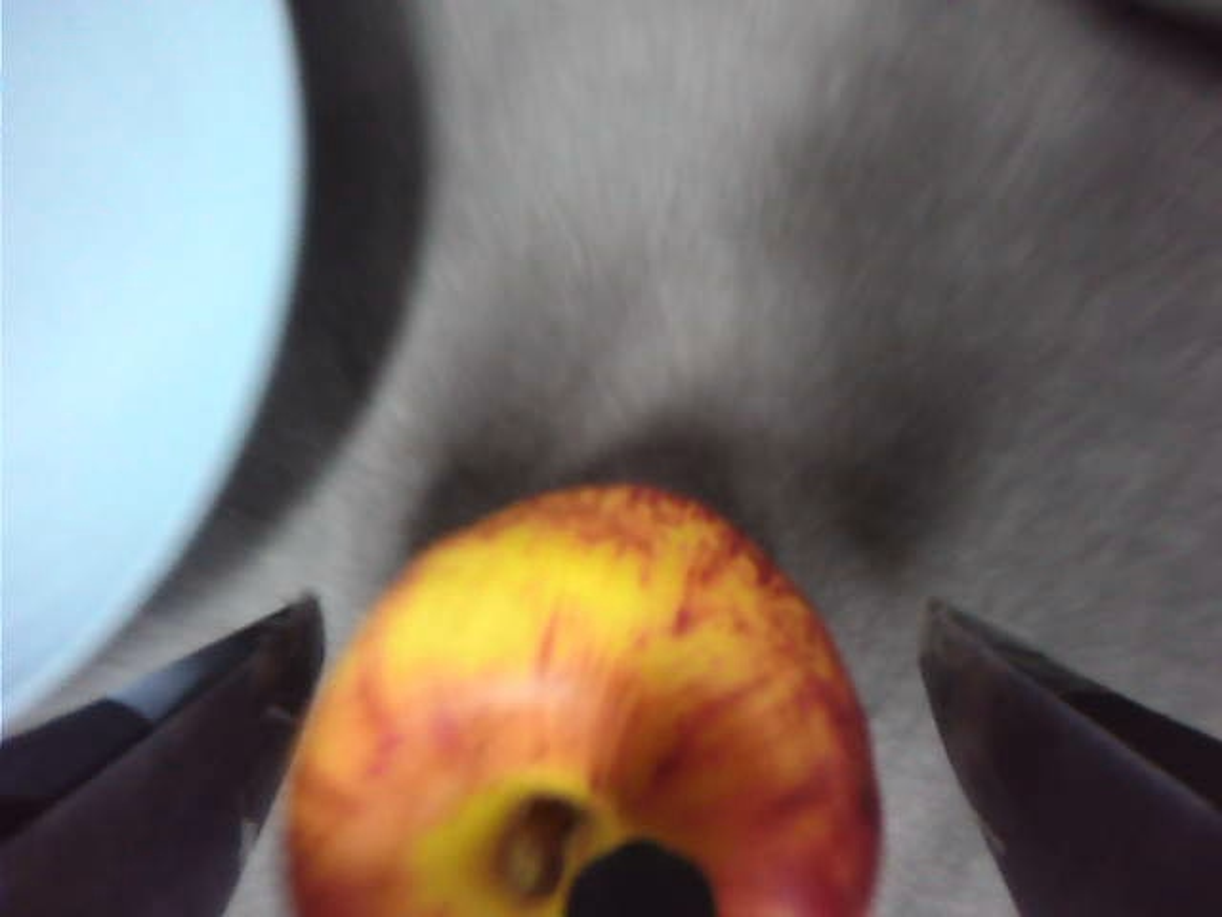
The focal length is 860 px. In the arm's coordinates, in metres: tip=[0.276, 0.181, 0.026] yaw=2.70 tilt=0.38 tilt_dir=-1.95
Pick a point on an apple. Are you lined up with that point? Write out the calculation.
Apple: at (583, 717)
Where the gripper would land: (625, 622)
Gap right in the image ≈ -0.004 m
Gap up in the image ≈ 0.001 m
Image right, in the arm's axes = (cos(yaw), sin(yaw)) = (cos(2.70), sin(2.70)) = (-0.904, 0.427)
Image up, in the arm's axes = (-sin(yaw), cos(yaw)) = (-0.427, -0.904)
Move = gap right · image right + gap up · image up = -0.004 · (-0.904, 0.427) + 0.001 · (-0.427, -0.904) = (0.003, -0.003) m
Goal = tip + move = (0.276, 0.181) + (0.003, -0.003) = (0.279, 0.178) m
Length of the move = √(0.003² + (-0.003)²) = 0.004 m
Lined up (within 0.02 m)? 0.004 < 0.02, so yes
